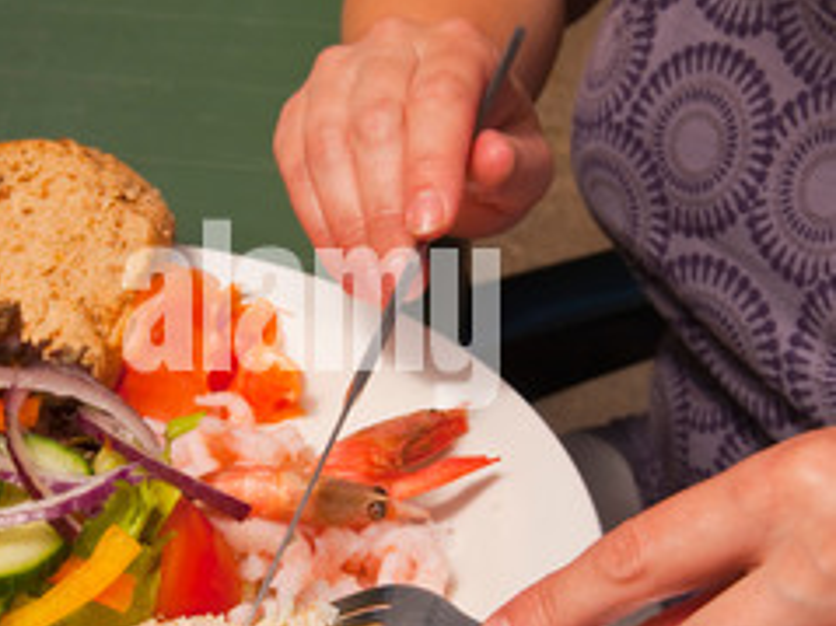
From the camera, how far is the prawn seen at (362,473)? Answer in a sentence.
It's 73.9 cm away.
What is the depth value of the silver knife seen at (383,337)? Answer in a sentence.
Its depth is about 73.3 cm.
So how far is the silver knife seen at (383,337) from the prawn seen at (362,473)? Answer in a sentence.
I'd say 4.0 cm.
